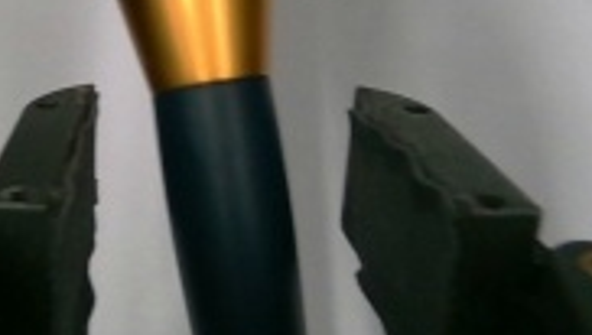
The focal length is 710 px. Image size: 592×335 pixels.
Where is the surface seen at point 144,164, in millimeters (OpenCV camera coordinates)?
(-38, -1, 174)

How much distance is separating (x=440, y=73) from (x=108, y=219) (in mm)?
101

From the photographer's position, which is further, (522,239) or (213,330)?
(213,330)

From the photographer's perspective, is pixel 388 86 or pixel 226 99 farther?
pixel 388 86

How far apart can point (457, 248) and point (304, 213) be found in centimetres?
10.8

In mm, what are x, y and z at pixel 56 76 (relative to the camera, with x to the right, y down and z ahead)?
(-61, -23, 174)

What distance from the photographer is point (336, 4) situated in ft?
0.673

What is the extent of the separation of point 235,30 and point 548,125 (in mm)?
142

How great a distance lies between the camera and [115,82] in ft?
0.585

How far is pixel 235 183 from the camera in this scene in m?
0.091

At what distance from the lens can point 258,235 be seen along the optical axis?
0.306ft

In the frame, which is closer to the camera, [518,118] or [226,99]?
[226,99]

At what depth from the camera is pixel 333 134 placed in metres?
0.191

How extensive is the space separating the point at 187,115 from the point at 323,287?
0.316 ft

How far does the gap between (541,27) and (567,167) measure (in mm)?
43

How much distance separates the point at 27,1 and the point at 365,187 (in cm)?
12.6

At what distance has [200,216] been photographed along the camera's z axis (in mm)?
92

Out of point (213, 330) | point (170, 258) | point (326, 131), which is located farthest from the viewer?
point (326, 131)

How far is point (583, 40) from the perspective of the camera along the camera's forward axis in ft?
0.733

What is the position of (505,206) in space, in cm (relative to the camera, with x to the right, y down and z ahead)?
(2.0, 0.4, 7.5)

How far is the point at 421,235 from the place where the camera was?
0.265ft

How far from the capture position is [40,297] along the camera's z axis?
6.9cm

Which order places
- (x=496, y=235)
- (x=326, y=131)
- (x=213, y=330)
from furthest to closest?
(x=326, y=131), (x=213, y=330), (x=496, y=235)
